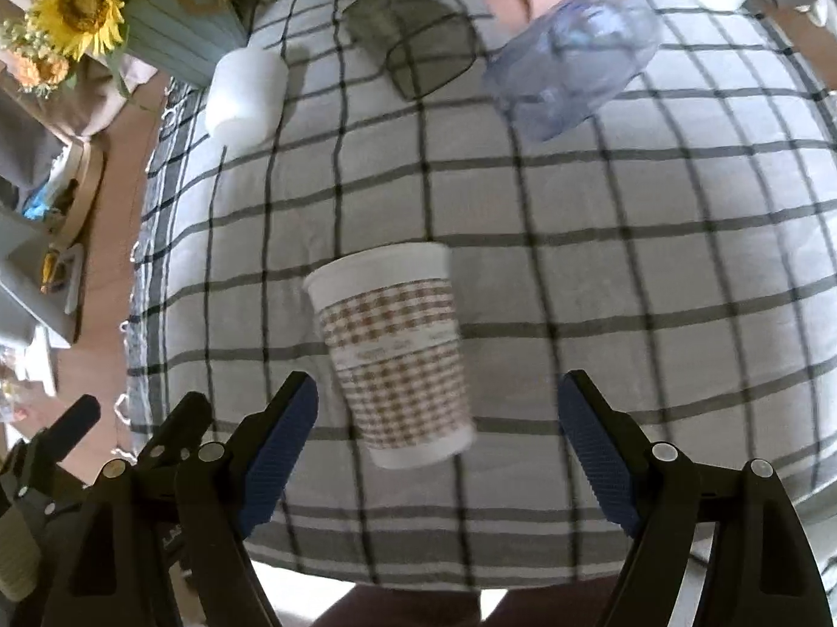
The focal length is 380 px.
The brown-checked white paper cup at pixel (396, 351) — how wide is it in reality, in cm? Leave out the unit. 5.9
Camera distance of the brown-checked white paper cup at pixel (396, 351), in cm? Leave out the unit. 15.2
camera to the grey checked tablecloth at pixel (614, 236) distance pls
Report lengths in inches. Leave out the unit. 7.8
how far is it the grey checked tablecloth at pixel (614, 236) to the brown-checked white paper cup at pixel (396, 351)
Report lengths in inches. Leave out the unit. 5.5
